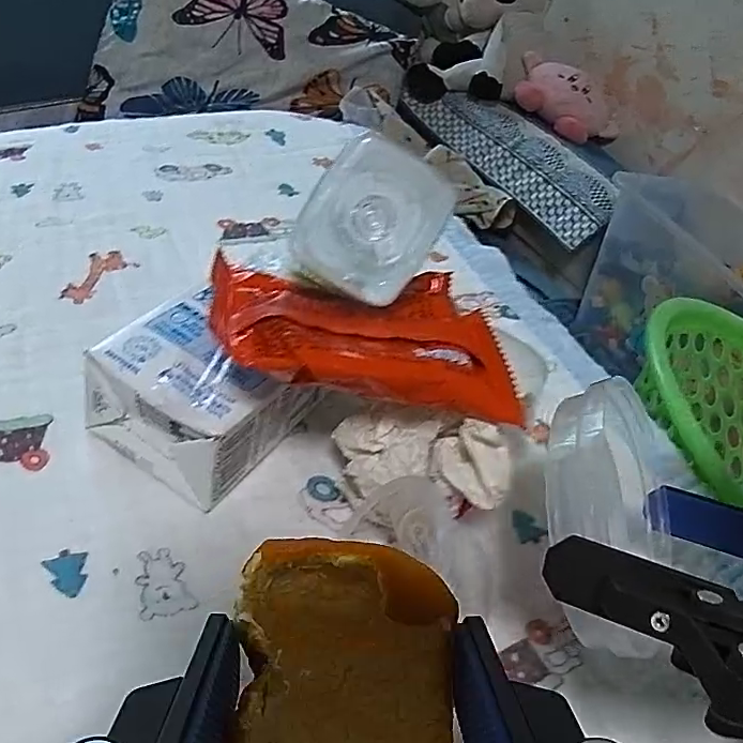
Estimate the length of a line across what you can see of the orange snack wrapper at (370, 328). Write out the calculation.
True size: about 10.5 cm
Edges: (212, 297), (502, 354)
Size in pixels = sqrt((502 - 212)^2 + (354 - 297)^2) = 296 px
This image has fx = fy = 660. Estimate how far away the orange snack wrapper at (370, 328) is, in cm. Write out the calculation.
Depth = focal length * true size / size in pixels = 660 * 10.5 / 296 = 23.4 cm
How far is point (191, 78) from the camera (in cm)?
95.7
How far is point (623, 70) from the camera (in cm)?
103.0
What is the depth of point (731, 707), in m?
0.115
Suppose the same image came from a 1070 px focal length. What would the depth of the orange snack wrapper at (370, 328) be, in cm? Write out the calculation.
Depth = focal length * true size / size in pixels = 1070 * 10.5 / 296 = 38.0 cm
